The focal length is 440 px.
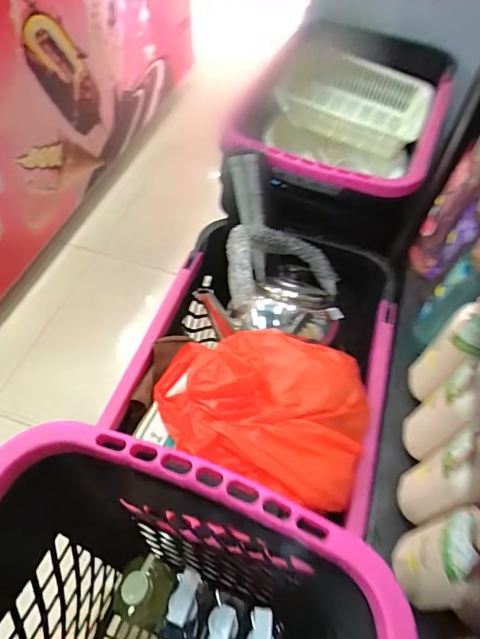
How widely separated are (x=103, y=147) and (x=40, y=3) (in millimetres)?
466

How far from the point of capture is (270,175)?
780 millimetres

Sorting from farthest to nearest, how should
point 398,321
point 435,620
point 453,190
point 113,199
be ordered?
point 113,199, point 398,321, point 453,190, point 435,620

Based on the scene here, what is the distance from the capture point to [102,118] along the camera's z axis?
4.650 feet

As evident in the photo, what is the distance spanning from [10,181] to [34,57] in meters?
0.309

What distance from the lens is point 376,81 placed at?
0.979 metres

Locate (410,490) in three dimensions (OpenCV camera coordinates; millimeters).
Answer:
(201, 201, 512)

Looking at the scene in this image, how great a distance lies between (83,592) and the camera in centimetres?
59.1

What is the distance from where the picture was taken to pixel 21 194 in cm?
120.6

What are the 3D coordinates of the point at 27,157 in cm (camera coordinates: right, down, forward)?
(-57.0, -43.6, 117.4)

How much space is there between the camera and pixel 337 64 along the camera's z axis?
3.157ft

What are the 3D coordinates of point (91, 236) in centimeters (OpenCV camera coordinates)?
(-52.9, -29.5, 155.2)

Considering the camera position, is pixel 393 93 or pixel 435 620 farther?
pixel 393 93

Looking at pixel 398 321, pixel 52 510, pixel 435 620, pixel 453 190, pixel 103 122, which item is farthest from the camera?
pixel 103 122

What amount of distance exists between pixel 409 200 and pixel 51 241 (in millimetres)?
1158

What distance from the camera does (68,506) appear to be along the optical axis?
530 millimetres

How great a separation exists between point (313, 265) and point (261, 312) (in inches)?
6.64

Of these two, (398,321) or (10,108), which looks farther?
(10,108)

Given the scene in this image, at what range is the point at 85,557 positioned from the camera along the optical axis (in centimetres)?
57.8

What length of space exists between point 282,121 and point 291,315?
45.0cm

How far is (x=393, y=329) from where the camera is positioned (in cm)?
72.4

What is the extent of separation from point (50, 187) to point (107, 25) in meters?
0.505

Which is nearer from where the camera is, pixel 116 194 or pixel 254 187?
pixel 254 187
